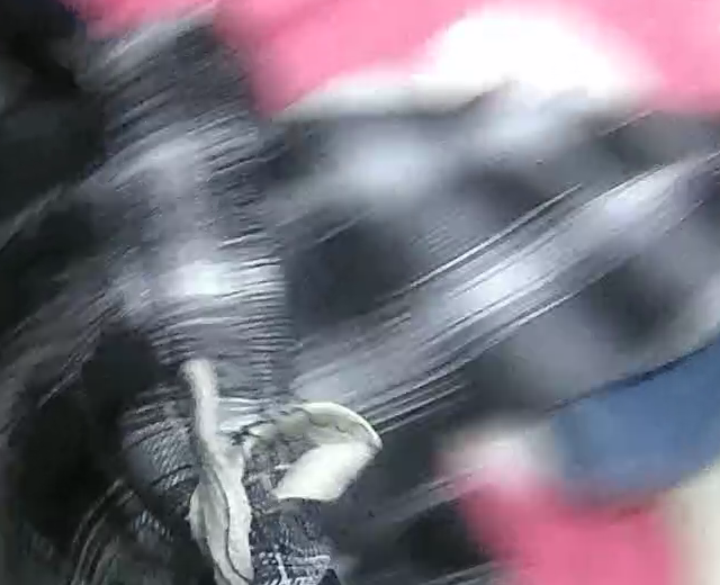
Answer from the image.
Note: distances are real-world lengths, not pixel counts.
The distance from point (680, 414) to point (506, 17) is 190 mm.
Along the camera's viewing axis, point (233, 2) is 295 mm out.
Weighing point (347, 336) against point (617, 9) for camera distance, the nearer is point (347, 336).
